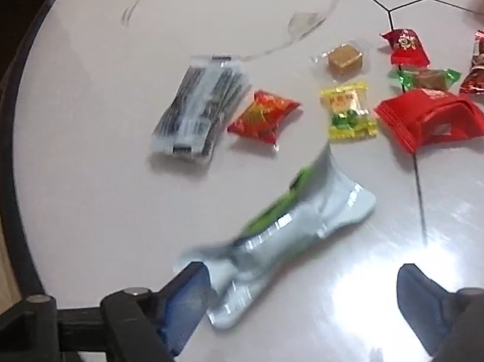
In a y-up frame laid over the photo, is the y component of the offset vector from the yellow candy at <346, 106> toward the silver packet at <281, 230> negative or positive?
negative
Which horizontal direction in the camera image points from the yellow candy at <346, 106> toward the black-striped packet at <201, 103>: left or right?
left
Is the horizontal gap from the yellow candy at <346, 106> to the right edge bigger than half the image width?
no
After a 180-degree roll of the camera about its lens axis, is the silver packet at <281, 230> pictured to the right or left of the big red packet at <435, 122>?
right
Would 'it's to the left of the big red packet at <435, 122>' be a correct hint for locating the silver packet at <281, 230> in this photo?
yes
